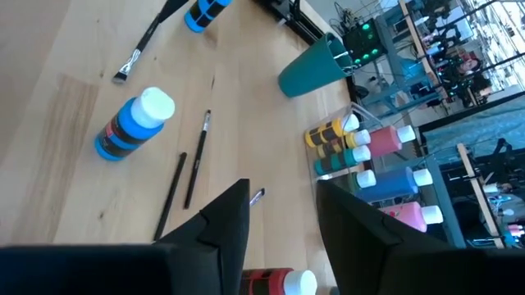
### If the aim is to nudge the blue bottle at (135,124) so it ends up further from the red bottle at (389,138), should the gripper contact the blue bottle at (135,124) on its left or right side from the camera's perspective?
right

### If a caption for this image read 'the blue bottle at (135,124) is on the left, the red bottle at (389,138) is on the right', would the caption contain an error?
no

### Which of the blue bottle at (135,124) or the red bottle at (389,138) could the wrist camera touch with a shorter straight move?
the blue bottle

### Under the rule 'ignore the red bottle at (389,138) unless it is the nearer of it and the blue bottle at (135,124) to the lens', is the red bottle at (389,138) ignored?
yes

